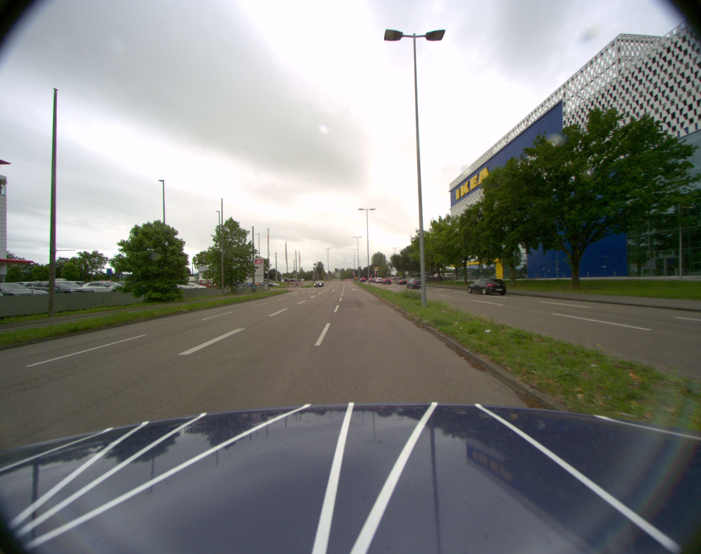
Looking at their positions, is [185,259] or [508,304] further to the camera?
[185,259]

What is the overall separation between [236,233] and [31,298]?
1841 centimetres

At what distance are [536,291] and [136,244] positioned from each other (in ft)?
111

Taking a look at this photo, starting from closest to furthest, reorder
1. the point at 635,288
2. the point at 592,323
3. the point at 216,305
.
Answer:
the point at 592,323
the point at 216,305
the point at 635,288

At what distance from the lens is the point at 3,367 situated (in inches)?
221

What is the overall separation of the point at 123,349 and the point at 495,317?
11835mm

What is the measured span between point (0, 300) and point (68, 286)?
22.7ft

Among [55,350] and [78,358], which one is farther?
[55,350]

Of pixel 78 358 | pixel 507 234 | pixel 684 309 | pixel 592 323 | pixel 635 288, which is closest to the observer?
pixel 78 358

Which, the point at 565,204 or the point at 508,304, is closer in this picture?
the point at 508,304

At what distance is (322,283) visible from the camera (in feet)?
192

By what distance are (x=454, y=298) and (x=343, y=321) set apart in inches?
443

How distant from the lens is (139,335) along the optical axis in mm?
8677

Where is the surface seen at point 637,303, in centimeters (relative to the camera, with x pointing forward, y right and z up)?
(1344, 1561, -127)

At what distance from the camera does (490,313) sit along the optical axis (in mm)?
10210

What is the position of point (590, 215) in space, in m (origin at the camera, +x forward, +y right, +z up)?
(17.86, 17.32, 4.64)

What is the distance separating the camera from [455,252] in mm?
39096

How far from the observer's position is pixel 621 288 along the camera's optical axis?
20.0 meters

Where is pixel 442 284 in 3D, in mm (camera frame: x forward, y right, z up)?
(45052, 16492, -936)

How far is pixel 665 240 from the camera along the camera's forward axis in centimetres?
4111

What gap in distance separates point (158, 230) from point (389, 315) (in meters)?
19.2

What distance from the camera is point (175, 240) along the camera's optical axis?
65.0 ft

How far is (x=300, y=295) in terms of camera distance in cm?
2836
